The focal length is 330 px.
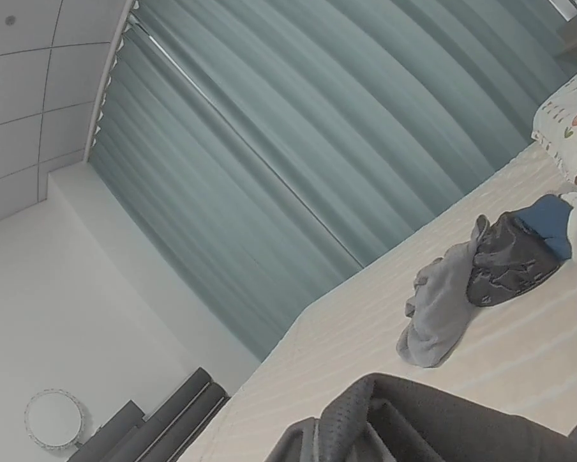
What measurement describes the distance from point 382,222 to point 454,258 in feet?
4.359

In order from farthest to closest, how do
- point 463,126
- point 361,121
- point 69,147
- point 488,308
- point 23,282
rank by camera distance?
point 69,147 > point 23,282 > point 361,121 > point 463,126 > point 488,308

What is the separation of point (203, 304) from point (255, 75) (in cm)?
212.1

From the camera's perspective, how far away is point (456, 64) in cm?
133.6

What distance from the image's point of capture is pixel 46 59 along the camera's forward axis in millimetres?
1956

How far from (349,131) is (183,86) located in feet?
4.115

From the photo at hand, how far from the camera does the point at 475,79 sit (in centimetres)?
131.9

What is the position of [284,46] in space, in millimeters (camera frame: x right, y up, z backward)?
(-33, 1029, -1725)

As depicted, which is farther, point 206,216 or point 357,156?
point 206,216

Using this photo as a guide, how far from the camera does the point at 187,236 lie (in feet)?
9.318

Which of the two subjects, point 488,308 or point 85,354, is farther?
point 85,354

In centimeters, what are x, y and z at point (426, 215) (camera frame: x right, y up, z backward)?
(74.8, 8.8, -170.0)

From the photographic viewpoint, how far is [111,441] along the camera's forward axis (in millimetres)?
2056

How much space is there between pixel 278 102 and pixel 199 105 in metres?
0.638

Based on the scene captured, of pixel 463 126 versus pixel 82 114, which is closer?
pixel 463 126

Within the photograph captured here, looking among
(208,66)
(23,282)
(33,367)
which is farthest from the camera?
(23,282)

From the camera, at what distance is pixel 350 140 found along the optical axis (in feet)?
5.773

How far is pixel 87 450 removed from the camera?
1920 mm

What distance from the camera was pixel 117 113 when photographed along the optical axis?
8.825 feet

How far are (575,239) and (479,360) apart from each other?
22.2 centimetres

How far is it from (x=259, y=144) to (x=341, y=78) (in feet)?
2.216

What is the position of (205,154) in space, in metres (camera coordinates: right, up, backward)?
(-0.603, 0.551, -2.347)

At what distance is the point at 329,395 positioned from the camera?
2.361ft
